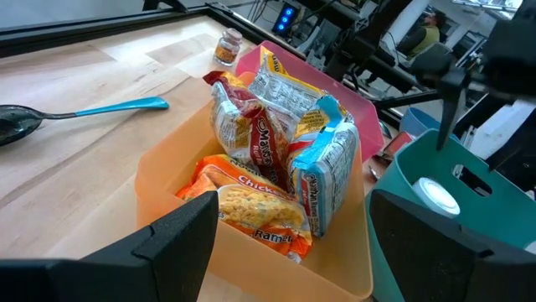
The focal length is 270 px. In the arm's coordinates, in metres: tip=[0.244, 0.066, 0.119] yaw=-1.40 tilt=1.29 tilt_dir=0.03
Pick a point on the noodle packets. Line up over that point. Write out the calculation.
Noodle packets: at (276, 133)
Going straight down, the gripper lands: below the picture
Error right in the picture: about 0.021 m
Error up in the picture: about 0.136 m
Picture right, in the arm's axes = (cos(yaw), sin(yaw)) = (cos(-1.40), sin(-1.40)) = (0.170, -0.985)
Picture up, in the arm's axes = (-sin(yaw), cos(yaw)) = (0.985, 0.170)
Move = error right * picture right + error up * picture up = 0.021 * (0.170, -0.985) + 0.136 * (0.985, 0.170) = (0.138, 0.002) m
Target = tip + move = (0.244, 0.066) + (0.138, 0.002) = (0.382, 0.068) m
Length of the move = sqrt(0.138^2 + 0.002^2) = 0.138 m
Lined up before moving (within 0.02 m)? 0.138 >= 0.02, so no
